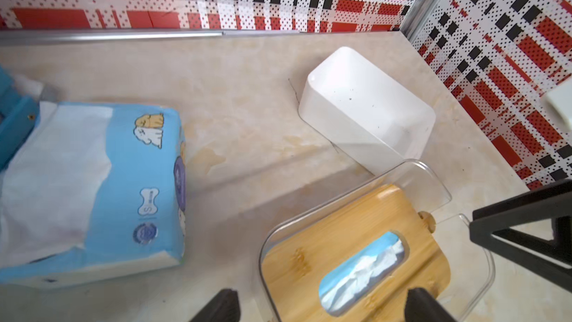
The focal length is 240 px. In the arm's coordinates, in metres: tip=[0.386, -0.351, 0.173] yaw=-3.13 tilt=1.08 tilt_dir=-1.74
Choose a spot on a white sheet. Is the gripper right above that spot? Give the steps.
White sheet: at (58, 168)
Where the gripper would land: (280, 317)
Error right in the image ≈ -0.174 m
Error up in the image ≈ 0.088 m
Image right, in the arm's axes = (cos(yaw), sin(yaw)) = (cos(-3.13), sin(-3.13)) = (-1.000, -0.012)
Image up, in the arm's axes = (-sin(yaw), cos(yaw)) = (0.012, -1.000)
Move = error right × image right + error up × image up = -0.174 × (-1.000, -0.012) + 0.088 × (0.012, -1.000) = (0.175, -0.086) m
Target = tip + move = (0.386, -0.351) + (0.175, -0.086) = (0.561, -0.437) m
Length of the move = √(0.175² + (-0.086)²) = 0.195 m
Lined up (within 0.02 m)? 0.195 ≥ 0.02, so no
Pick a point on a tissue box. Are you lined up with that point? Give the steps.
Tissue box: at (133, 240)
Where the gripper would land: (280, 317)
Error right in the image ≈ -0.110 m
Error up in the image ≈ 0.043 m
Image right, in the arm's axes = (cos(yaw), sin(yaw)) = (cos(-3.13), sin(-3.13)) = (-1.000, -0.012)
Image up, in the arm's axes = (-sin(yaw), cos(yaw)) = (0.012, -1.000)
Move = error right × image right + error up × image up = -0.110 × (-1.000, -0.012) + 0.043 × (0.012, -1.000) = (0.111, -0.042) m
Target = tip + move = (0.386, -0.351) + (0.111, -0.042) = (0.497, -0.393) m
Length of the move = √(0.111² + (-0.042)²) = 0.119 m
Lined up (within 0.02 m)? 0.119 ≥ 0.02, so no
